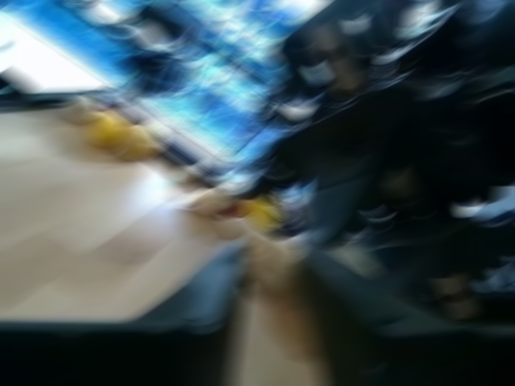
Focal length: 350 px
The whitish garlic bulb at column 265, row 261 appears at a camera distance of 10.5 centimeters.
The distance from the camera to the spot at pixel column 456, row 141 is 16.4 centimeters.
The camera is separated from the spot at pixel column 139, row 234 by 41.4 centimeters.
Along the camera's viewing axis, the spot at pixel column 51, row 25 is 325.1 centimeters out.
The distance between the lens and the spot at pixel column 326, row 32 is 16.4 centimeters.
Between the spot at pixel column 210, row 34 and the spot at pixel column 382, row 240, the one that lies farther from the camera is the spot at pixel column 210, row 34.
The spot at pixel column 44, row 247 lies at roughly 31.6 centimeters from the camera.
